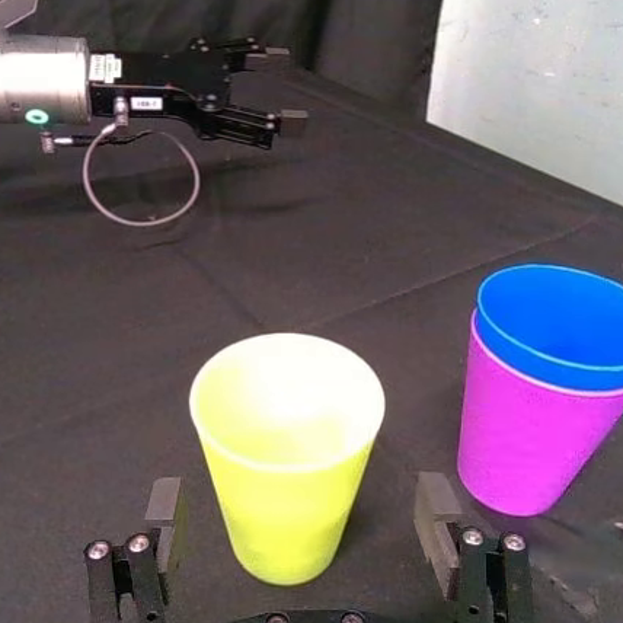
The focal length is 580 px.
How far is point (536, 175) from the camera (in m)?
0.530
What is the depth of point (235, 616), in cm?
21.1
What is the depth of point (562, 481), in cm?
22.7
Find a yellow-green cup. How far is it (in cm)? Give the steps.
Location: (284, 405)
Edge pixels: (234, 552), (310, 336)
Apparent span = √((310 - 234)² + (552 - 336)²) = 229 px
Physical span ≈ 8.8 cm
Distance from the camera = focal length · physical span / apparent span = 580 · 8.8 / 229 = 22.3 cm
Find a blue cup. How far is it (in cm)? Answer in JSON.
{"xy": [564, 325], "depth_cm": 23.9}
